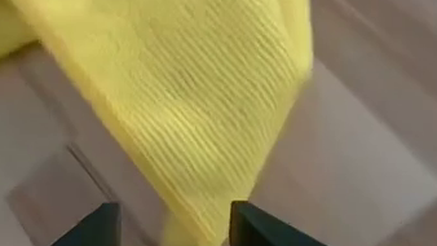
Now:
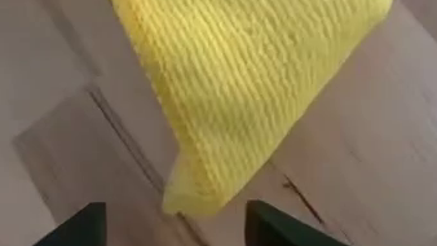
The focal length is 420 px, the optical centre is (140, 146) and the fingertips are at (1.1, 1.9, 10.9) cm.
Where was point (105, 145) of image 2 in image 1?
[84, 192]
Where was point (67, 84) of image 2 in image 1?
[50, 144]
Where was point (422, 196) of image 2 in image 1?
[351, 215]
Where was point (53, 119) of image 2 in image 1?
[39, 174]
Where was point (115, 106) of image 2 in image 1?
[91, 159]
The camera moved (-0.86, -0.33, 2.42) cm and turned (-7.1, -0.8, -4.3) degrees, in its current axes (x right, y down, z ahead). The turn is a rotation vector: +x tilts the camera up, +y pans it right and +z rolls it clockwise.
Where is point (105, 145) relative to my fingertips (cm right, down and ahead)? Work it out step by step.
Match in image 1: (84, 192)
Lens distortion: small
Corrected for the turn = (84, 192) rotated by (7.1, 0.8, 4.3) degrees = (89, 136)
Parallax in x = 89 - 105 = -16 px
Pixels from centre = 89 - 140 = -51 px
Depth = (focal length · move right - pixels from centre · move ahead) / parallax = (420 · (-0.86) - (-51) · 2.42) / (-16) = (-361.2 - (-123.42)) / (-16) = -237.78 / (-16) = 14.9 cm
Right of the camera = (x - centre x) · depth / focal length = (105 - 140) · 14.9 / 420 = -1.2 cm
Down from the camera = (y - centre y) · depth / focal length = (145 - 146) · 14.9 / 420 = 0.0 cm
From the fingertips = (right, down, depth) - fingertips = (-1.2, 0.0, 14.9) - (1.1, 1.9, 10.9) = (-2.3, -1.9, 4.0) cm
Between the fingers? no
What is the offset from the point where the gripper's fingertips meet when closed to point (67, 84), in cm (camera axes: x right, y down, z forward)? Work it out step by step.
Match in image 1: (50, 144)
Lens distortion: small
Corrected for the turn = (50, 144) rotated by (7.1, 0.8, 4.3) degrees = (58, 85)
Parallax in x = 58 - 67 = -9 px, too small to triangulate
Estimated depth ≈ 15.4 cm
Right of the camera = (x - centre x) · depth / focal length = (67 - 140) · 15.4 / 420 = -2.7 cm
Down from the camera = (y - centre y) · depth / focal length = (84 - 146) · 15.4 / 420 = -2.3 cm
From the fingertips = (right, down, depth) - fingertips = (-2.7, -2.3, 15.4) - (1.1, 1.9, 10.9) = (-3.8, -4.2, 4.5) cm
Between the fingers? no
